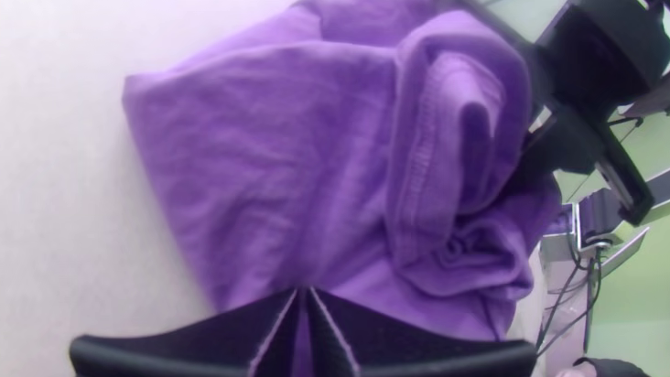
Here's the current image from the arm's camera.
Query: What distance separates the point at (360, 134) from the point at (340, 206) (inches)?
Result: 1.2 in
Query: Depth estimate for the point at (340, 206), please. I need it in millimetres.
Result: 119 mm
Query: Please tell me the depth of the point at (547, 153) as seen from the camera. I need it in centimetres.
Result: 13.4 cm
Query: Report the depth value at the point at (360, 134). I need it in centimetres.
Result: 12.9 cm
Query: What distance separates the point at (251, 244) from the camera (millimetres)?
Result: 105 mm
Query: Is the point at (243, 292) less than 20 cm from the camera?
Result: yes
